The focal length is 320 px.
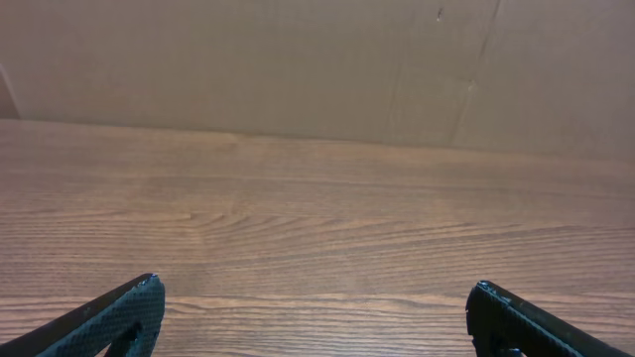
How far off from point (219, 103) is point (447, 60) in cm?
41.8

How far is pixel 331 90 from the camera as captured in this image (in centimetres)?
58.6

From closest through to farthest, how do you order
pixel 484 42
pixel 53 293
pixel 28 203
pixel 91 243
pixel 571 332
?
pixel 571 332, pixel 53 293, pixel 91 243, pixel 28 203, pixel 484 42

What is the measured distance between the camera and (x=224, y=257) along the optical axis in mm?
333

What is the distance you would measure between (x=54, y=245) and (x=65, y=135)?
11.47 inches

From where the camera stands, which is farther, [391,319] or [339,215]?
[339,215]

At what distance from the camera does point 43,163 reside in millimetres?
447

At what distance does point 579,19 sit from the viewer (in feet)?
1.83

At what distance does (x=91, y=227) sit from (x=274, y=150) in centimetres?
29.5

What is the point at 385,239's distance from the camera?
38.9cm

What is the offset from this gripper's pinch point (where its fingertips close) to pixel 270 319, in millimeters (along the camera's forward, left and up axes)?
(182, 40, -88)

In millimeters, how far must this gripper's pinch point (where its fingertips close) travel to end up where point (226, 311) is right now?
216

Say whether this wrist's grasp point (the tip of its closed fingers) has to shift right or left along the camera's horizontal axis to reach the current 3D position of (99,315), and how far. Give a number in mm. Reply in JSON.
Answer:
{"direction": "left", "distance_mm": 46}

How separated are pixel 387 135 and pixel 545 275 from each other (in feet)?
1.18

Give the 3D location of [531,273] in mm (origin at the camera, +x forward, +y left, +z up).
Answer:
(366, -244, -108)

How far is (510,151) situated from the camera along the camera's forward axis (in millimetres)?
687

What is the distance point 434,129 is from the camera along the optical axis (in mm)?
644

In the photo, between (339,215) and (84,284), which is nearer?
(84,284)

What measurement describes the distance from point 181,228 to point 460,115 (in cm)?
54.4

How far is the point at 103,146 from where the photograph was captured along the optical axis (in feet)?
1.66

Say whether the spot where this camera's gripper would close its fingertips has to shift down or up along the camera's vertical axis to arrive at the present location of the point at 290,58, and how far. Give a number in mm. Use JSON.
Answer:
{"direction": "up", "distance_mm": 241}

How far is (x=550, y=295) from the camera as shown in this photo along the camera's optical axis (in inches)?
13.39

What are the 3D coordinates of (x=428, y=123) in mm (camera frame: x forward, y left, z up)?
(636, -217, 110)

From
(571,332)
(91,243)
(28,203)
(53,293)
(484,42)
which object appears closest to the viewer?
(571,332)

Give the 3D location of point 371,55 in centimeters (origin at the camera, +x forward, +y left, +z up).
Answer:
(55.8, -9.2, 21.6)

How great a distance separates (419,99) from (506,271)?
1.162 ft

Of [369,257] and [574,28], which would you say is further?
[574,28]
